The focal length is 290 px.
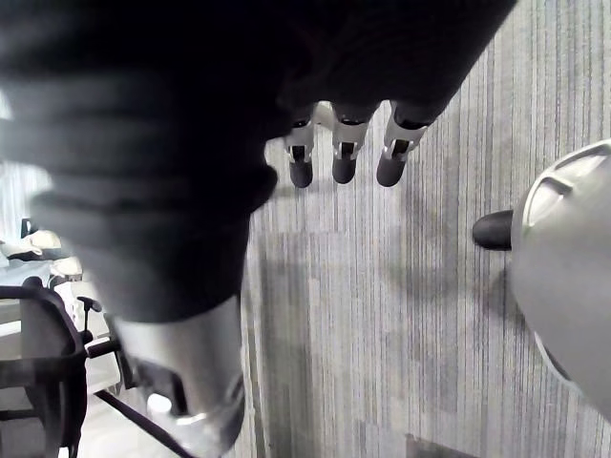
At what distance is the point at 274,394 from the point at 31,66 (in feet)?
3.21

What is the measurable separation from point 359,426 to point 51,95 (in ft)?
2.84

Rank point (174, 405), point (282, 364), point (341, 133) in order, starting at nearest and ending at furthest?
point (174, 405) → point (341, 133) → point (282, 364)

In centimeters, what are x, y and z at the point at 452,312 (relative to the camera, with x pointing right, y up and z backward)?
(31.7, -14.7, -59.0)

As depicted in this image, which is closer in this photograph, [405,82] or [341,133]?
[405,82]

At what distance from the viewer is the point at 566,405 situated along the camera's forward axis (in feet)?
1.65

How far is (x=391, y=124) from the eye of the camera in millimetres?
135

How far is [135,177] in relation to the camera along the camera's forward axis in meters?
0.05

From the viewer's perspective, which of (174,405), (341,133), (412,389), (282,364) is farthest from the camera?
(282,364)

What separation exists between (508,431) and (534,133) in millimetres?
557

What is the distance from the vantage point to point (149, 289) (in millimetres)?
61

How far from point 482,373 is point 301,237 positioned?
496 mm

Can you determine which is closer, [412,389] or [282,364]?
[412,389]

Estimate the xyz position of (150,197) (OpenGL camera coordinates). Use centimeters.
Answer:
(-2.6, 0.8, -5.1)

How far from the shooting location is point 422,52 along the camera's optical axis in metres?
0.07

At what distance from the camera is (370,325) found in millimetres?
691

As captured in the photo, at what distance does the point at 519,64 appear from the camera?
1.612ft

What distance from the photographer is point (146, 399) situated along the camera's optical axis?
7.4 cm

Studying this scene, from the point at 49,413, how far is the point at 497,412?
3.253 ft

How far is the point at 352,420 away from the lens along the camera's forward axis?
73.9cm

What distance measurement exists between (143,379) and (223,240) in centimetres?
4.1

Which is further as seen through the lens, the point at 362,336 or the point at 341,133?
the point at 362,336

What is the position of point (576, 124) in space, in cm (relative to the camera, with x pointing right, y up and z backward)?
(45.1, 18.8, -45.9)
